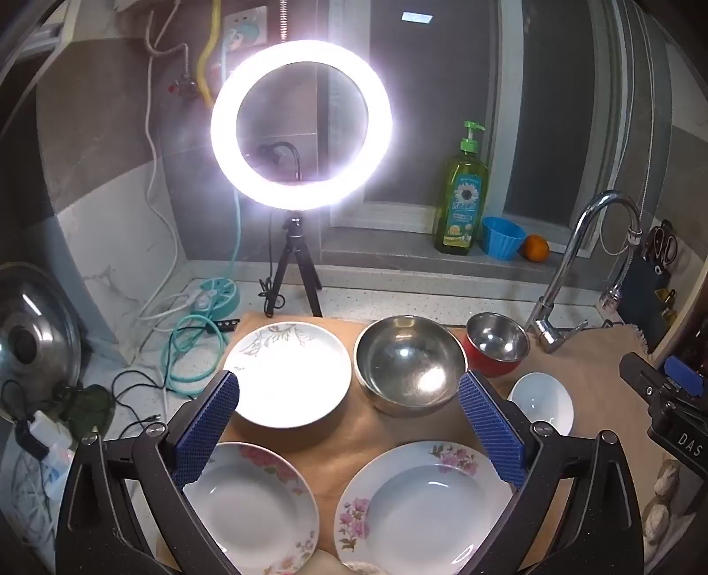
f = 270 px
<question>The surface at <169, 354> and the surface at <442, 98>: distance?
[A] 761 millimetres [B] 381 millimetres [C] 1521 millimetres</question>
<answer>A</answer>
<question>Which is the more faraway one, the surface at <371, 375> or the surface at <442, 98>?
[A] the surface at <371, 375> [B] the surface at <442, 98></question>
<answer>B</answer>
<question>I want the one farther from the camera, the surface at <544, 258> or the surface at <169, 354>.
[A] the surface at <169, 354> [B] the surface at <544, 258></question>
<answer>B</answer>
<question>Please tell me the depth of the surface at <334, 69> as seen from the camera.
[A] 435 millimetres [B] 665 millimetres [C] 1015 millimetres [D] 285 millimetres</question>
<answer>D</answer>
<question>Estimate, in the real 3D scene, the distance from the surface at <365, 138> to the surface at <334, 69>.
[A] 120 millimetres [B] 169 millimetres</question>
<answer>A</answer>
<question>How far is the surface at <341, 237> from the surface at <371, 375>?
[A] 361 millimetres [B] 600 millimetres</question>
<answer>A</answer>
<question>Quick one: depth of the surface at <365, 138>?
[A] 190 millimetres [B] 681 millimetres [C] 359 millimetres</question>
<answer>C</answer>
